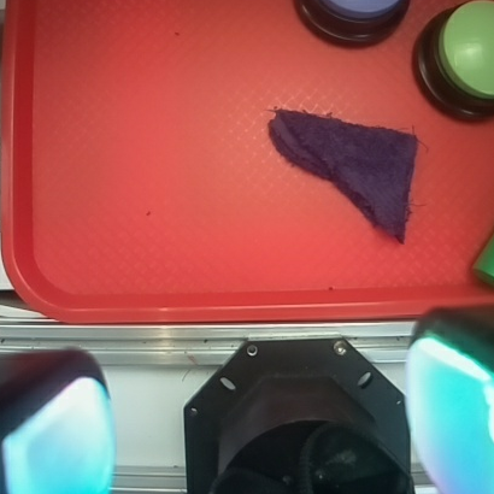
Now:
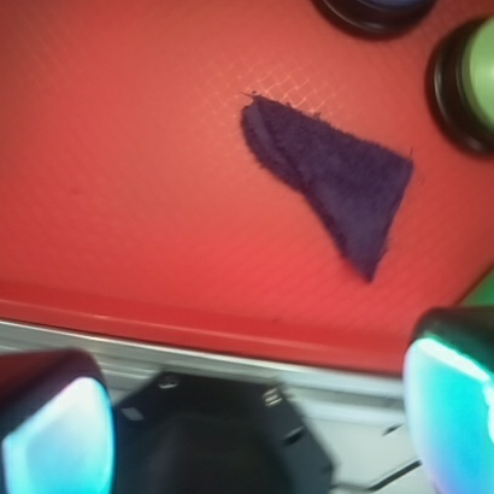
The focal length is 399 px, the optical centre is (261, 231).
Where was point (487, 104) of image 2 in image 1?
[469, 78]
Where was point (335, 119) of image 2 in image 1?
[345, 116]
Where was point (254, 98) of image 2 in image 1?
[276, 112]
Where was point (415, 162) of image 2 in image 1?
[418, 136]
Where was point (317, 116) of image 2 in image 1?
[329, 115]
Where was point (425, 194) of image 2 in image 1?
[434, 162]
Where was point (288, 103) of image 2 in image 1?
[304, 110]
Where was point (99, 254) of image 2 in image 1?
[176, 259]
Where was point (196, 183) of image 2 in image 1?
[243, 189]
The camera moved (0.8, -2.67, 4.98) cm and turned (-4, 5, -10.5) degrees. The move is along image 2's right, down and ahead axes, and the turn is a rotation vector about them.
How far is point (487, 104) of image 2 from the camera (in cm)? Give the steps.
Match in image 1: (469, 78)
Lens distortion: too large to triangulate
Estimated depth ≈ 21.9 cm
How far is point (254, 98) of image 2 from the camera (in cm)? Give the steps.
Match in image 1: (276, 112)
Lens distortion: small
With the camera's turn undone = (276, 112) rotated by (4, -5, 10.5) degrees = (266, 83)
Parallax in y = 83 − 98 = -15 px
Pixels from centre = 83 − 231 = -148 px
Depth = (focal length × move down − pixels from centre × move ahead) / parallax = (399 × (-2.67) − (-148) × 4.98) / (-15) = (-1065.33 − (-737.04)) / (-15) = -328.29 / (-15) = 21.9 cm
